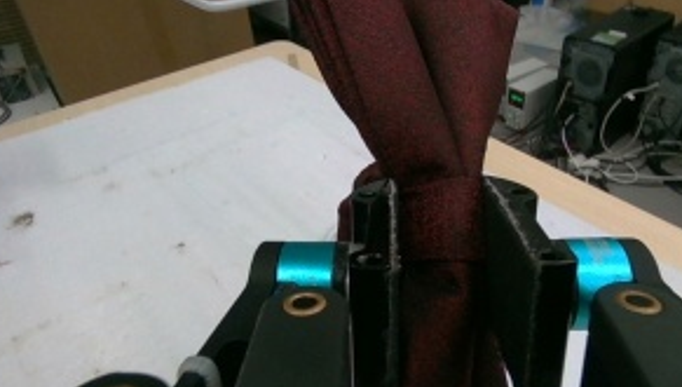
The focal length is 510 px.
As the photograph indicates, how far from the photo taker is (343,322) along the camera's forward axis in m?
0.065

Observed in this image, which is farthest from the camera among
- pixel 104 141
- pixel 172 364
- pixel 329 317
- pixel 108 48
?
pixel 108 48

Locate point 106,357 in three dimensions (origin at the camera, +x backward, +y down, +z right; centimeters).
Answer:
(-33.0, 10.3, -14.6)

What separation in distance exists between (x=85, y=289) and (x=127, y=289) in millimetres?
32

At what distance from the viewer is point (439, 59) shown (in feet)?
0.370

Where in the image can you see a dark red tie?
(406, 52)

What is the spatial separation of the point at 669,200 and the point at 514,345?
5.051ft

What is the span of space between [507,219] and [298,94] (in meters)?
0.537

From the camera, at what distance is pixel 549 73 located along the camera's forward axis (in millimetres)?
1687

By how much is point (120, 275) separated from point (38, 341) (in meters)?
0.066

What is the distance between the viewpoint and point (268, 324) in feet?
0.213

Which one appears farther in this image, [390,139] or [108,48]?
[108,48]

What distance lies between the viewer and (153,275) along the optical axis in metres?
0.386

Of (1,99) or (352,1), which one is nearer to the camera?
(352,1)

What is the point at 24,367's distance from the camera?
0.332 metres

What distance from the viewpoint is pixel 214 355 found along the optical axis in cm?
7.1

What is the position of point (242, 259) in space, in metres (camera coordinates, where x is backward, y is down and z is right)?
(-0.389, 0.049, -0.073)

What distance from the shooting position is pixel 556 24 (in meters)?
2.374
